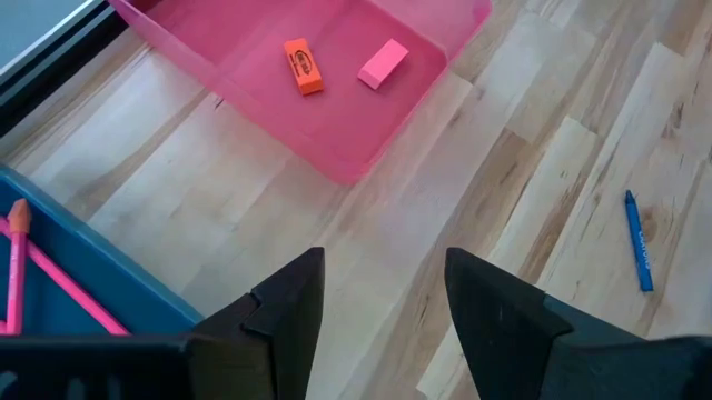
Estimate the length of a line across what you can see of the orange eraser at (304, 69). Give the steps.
Real size ≈ 5.1 cm
Edges: (293, 40), (314, 92)
Size in the image = √((314 − 293)² + (92 − 40)²) = 56 px
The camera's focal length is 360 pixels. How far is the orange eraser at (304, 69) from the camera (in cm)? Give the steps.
Distance from the camera = focal length × real size ÷ size in the image = 360 × 5.1 ÷ 56 = 32.8 cm
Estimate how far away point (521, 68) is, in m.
0.350
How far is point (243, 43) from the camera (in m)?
0.321
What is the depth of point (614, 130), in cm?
34.3
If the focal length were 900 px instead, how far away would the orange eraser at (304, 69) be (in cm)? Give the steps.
Distance from the camera = focal length × real size ÷ size in the image = 900 × 5.1 ÷ 56 = 82.0 cm
